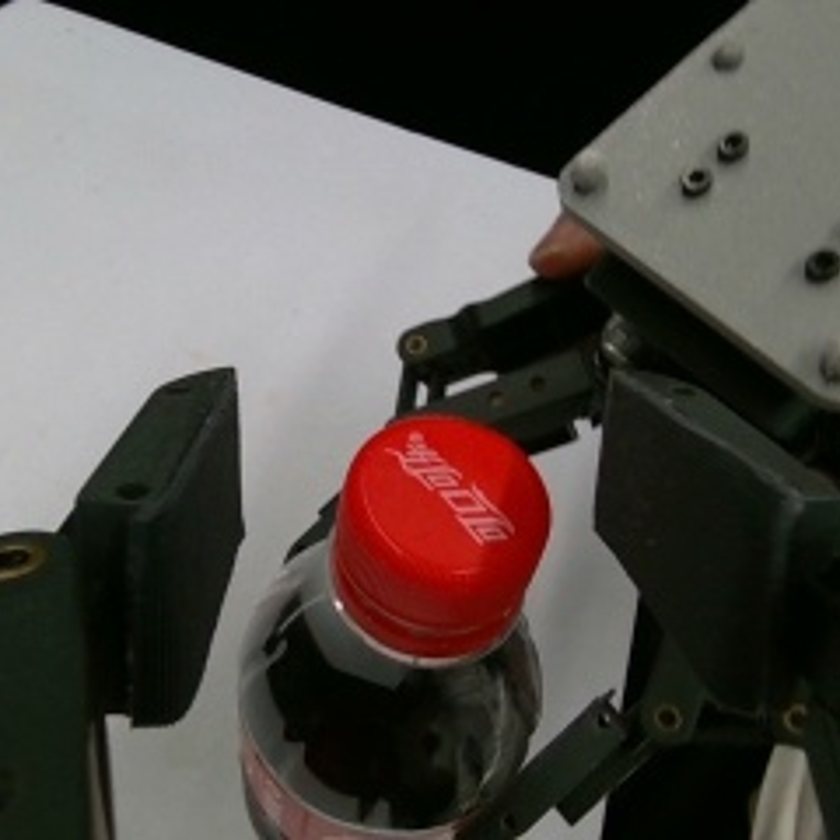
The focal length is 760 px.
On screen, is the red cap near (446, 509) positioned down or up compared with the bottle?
up
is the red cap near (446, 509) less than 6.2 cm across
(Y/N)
Y
